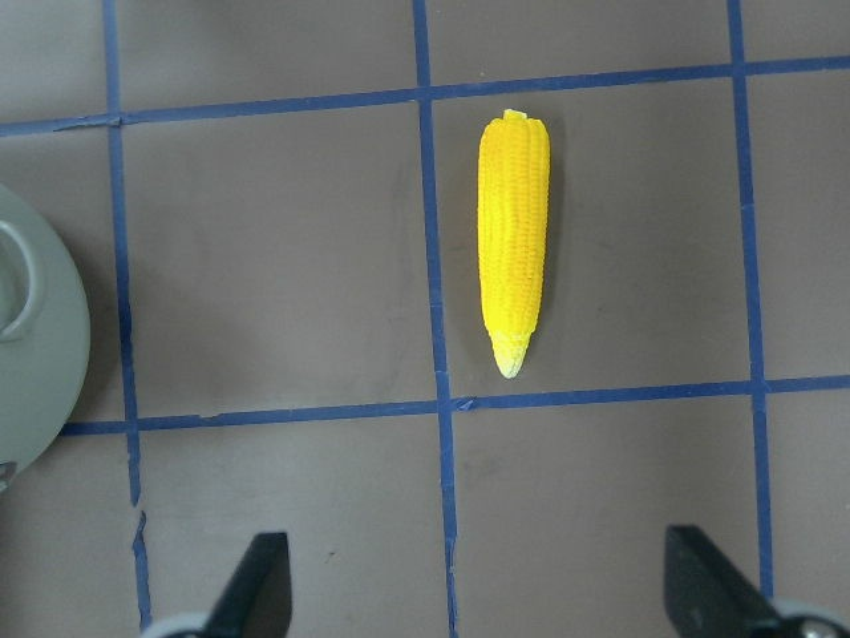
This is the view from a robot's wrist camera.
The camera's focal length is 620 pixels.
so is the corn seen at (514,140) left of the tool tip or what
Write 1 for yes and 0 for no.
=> 0
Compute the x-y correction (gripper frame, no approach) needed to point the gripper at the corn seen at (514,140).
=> right: 1.7 in; up: 6.0 in
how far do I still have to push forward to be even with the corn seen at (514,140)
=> about 10.8 in
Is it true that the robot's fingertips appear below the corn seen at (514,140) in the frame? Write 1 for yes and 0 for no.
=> 1
